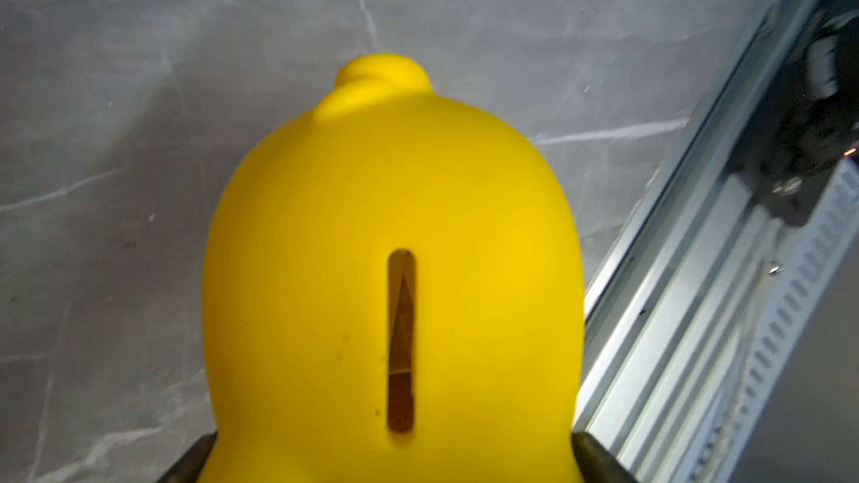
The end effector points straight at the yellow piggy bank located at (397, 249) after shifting 0.0 centimetres to the left and 5.5 centimetres up.
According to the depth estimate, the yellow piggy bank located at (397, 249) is 6.7 centimetres from the camera.
